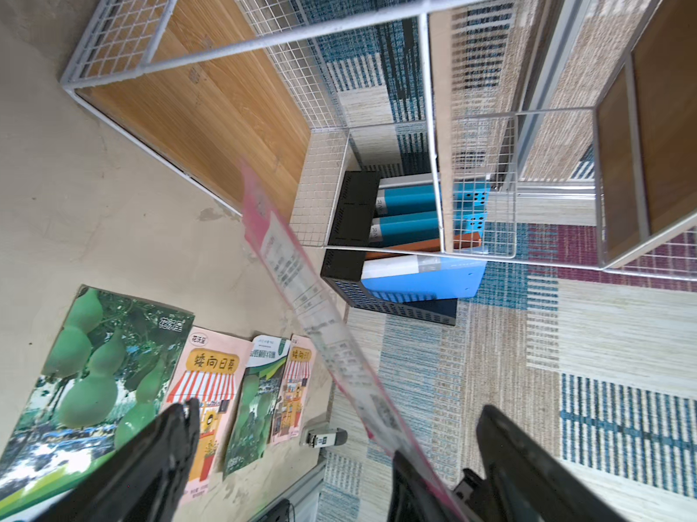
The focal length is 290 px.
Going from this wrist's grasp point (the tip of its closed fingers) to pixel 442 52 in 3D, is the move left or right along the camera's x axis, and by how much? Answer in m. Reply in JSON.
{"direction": "right", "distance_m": 0.046}

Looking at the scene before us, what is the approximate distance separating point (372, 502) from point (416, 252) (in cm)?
57.1

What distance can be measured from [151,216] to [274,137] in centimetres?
20.6

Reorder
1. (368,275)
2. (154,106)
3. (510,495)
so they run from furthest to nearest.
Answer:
(368,275)
(154,106)
(510,495)

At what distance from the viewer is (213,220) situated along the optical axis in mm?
328

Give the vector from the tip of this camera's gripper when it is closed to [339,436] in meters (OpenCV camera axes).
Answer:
(-0.020, 0.326, 0.579)

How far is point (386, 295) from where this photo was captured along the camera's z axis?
2.452ft

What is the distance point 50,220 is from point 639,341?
37.50 inches

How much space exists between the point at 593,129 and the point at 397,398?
64.4 centimetres

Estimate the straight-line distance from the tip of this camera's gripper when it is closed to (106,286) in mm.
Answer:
237

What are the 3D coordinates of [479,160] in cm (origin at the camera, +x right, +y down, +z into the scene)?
(30.7, -22.3, 69.8)

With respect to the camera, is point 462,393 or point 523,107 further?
point 462,393

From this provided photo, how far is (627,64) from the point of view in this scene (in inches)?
11.84

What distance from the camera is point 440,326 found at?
779 millimetres

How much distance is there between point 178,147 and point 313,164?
272 mm

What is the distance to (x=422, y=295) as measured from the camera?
0.750 m

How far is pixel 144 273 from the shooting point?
0.846 feet

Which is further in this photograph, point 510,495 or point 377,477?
point 377,477

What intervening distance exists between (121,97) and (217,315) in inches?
8.89

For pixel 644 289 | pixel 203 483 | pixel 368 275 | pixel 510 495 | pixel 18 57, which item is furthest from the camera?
pixel 644 289

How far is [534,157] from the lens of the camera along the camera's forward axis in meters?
0.686

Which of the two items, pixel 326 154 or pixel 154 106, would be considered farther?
pixel 326 154

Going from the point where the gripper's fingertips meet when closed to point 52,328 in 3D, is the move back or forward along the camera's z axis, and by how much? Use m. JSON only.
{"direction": "forward", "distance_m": 0.103}

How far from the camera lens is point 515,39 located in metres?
0.452

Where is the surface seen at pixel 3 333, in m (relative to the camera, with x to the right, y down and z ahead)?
(-0.220, 0.044, 0.176)

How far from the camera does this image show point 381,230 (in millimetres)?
660

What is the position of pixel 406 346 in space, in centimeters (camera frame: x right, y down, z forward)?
(15.1, 21.2, 79.2)
